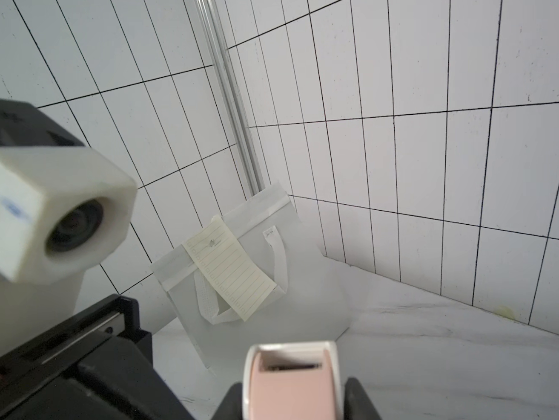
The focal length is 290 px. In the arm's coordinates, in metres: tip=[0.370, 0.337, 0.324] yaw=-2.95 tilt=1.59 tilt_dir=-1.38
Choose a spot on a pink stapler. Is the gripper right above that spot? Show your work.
Pink stapler: pixel (292, 402)
Going straight down, the gripper lands at: (294, 396)
Offset right in the picture ≈ 0.002 m
Offset up in the picture ≈ -0.011 m
Picture right, in the arm's axes = (cos(yaw), sin(yaw)) = (cos(-2.95), sin(-2.95)) = (-0.982, -0.190)
Picture up, in the arm's axes = (-sin(yaw), cos(yaw)) = (0.190, -0.982)
Move = offset right × picture right + offset up × picture up = 0.002 × (-0.982, -0.190) + (-0.011) × (0.190, -0.982) = (-0.004, 0.010) m
Target = tip + move = (0.370, 0.337) + (-0.004, 0.010) = (0.366, 0.347) m
Distance to move = √((-0.004)² + 0.010²) = 0.011 m
Lined up (within 0.02 m)? 0.011 < 0.02, so yes
